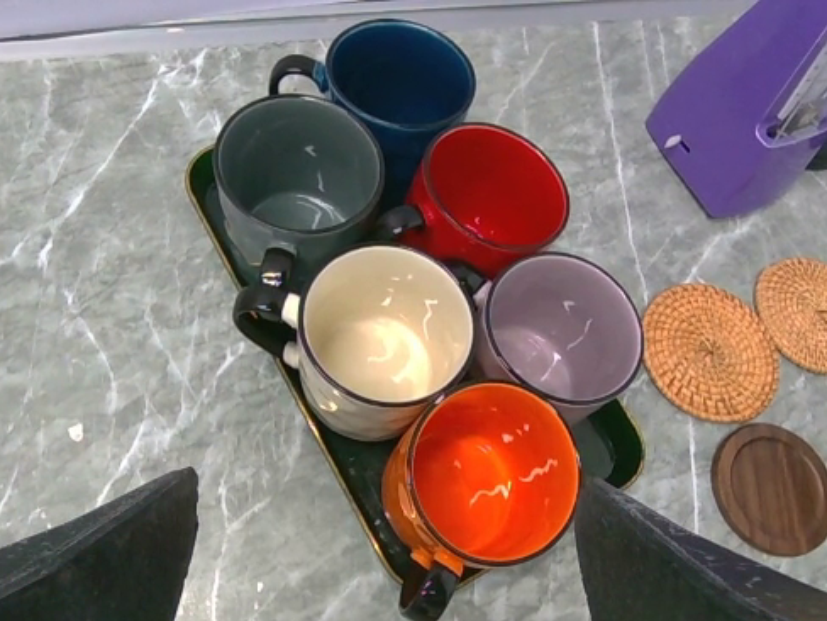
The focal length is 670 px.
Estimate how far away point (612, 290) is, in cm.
36.4
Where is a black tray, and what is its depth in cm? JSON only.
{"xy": [607, 440], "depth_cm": 42.7}
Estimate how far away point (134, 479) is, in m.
0.370
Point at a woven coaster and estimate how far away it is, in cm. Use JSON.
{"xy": [709, 355], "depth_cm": 46.6}
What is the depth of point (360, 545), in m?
0.381
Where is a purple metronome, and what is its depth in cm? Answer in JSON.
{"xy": [739, 126], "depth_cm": 46.5}
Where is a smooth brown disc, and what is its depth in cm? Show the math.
Position in the image: (773, 487)
Endpoints: (742, 427), (804, 552)
Apparent span = √((804 − 742)² + (552 − 427)²) = 140 px
Real span ≈ 8.8 cm
Depth = focal length × real span ÷ apparent span = 670 × 8.8 ÷ 140 = 42.1 cm
